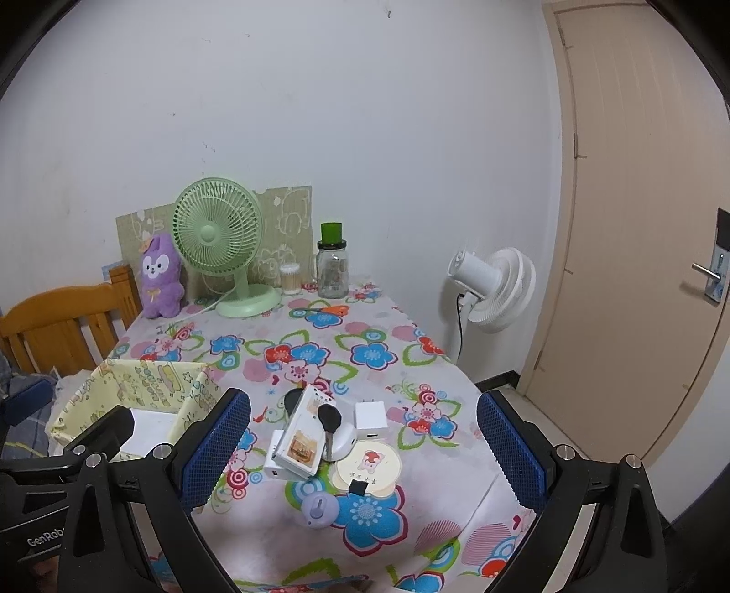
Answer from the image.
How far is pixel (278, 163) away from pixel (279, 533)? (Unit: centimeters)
around 76.8 centimeters
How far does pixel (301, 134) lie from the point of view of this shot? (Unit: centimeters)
around 62.6 centimeters
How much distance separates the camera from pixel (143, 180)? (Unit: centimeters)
around 53.1 centimeters
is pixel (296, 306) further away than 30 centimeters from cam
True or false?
true
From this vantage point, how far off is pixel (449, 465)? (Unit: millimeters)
around 278 millimeters
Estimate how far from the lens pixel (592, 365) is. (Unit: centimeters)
around 89.3 centimeters
